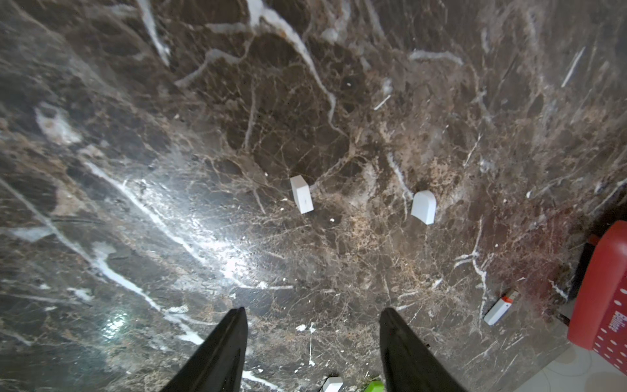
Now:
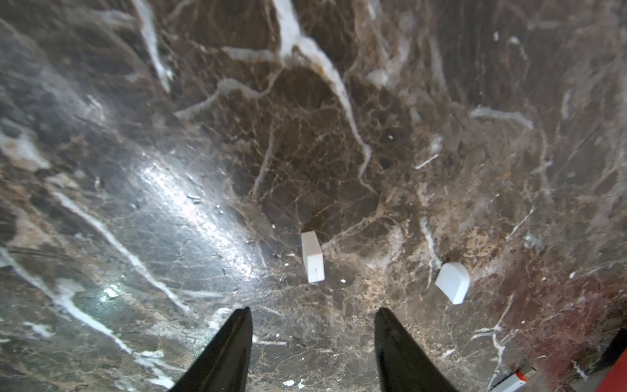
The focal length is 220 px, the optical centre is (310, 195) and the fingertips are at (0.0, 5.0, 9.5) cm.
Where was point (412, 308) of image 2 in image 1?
[396, 241]
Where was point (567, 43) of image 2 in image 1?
out of view
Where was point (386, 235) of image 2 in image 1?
[361, 172]
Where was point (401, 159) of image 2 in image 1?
[361, 103]
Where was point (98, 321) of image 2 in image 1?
[129, 280]
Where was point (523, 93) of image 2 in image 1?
[448, 35]
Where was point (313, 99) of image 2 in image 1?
[281, 58]
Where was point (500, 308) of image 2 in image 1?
[473, 233]
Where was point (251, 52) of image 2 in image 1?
[228, 25]
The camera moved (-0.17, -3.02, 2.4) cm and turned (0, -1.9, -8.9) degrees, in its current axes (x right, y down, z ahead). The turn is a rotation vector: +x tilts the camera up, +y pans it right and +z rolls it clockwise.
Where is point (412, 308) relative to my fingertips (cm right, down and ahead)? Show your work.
Same point in image 1: (396, 241)
Lens distortion: small, but non-square pixels can throw off triangulation
Depth ≈ 16.3 cm
Right of the camera ≈ 7.6 cm
Down from the camera ≈ 7.8 cm
From the fingertips = (right, down, depth) − fingertips = (7.6, 7.8, 16.3) − (0.0, 5.0, 9.5) = (7.6, 2.8, 6.8) cm
Between the fingers? no
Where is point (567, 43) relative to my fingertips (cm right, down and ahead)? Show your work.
Same point in image 1: out of view, so can't triangulate
Depth ≈ 9.8 cm
Right of the camera ≈ 11.5 cm
Down from the camera ≈ -6.4 cm
From the fingertips = (right, down, depth) − fingertips = (11.5, -6.4, 9.8) − (0.0, 5.0, 9.5) = (11.5, -11.4, 0.3) cm
Between the fingers? no
